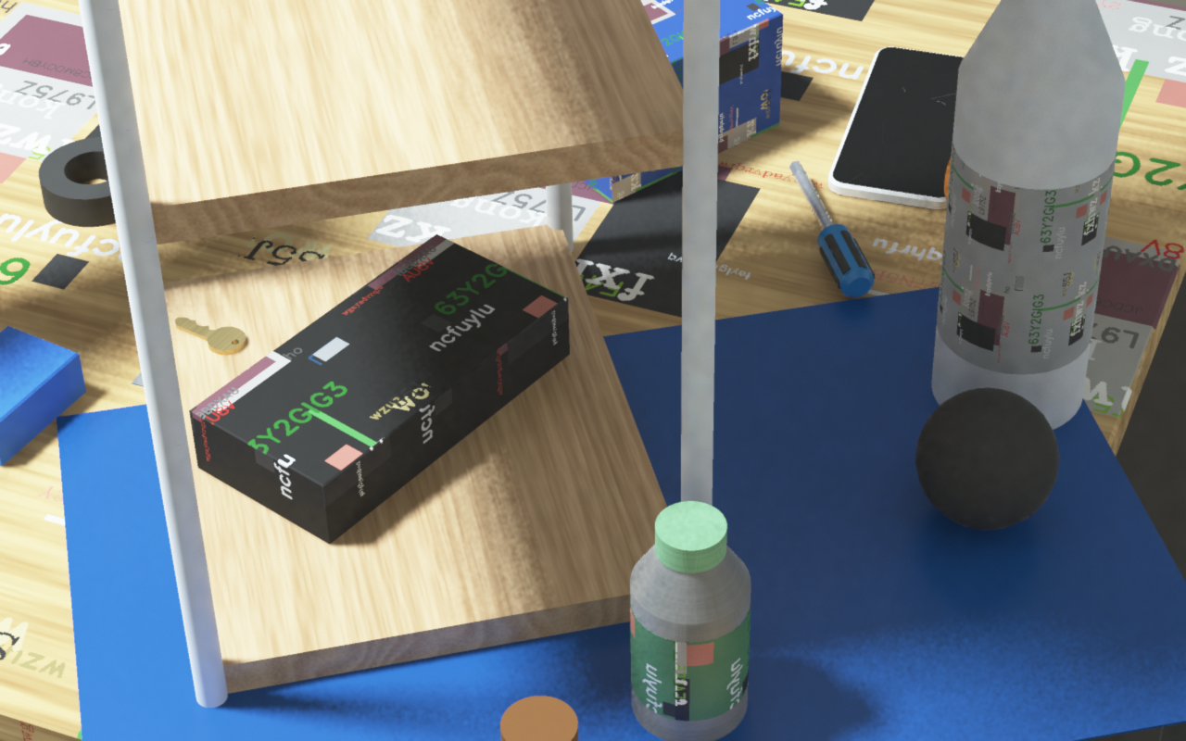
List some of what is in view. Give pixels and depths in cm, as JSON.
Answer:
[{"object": "screwdriver", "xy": [836, 244], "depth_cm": 136.6}, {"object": "ball", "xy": [987, 458], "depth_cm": 117.8}]

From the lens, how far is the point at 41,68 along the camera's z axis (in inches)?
60.95

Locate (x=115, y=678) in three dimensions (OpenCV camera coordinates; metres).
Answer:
(-0.215, 0.138, 1.158)

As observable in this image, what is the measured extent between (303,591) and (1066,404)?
15.24 inches

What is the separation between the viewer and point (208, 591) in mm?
1104

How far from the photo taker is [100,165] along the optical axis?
4.766 feet

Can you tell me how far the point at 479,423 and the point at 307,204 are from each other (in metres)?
0.284

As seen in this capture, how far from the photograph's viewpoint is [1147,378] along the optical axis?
1.761 meters

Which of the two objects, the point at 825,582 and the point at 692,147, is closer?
the point at 692,147

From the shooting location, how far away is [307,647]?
1147 millimetres

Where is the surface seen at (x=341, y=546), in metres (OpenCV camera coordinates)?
(-0.117, 0.082, 1.196)

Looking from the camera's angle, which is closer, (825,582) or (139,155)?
(139,155)

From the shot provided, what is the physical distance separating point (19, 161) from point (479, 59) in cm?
50.5

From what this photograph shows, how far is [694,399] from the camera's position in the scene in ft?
3.593

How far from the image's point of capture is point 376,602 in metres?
1.168

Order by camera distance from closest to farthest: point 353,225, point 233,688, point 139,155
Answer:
point 139,155 → point 233,688 → point 353,225

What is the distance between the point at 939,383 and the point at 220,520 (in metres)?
0.361

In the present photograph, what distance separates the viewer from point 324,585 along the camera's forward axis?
3.860 ft
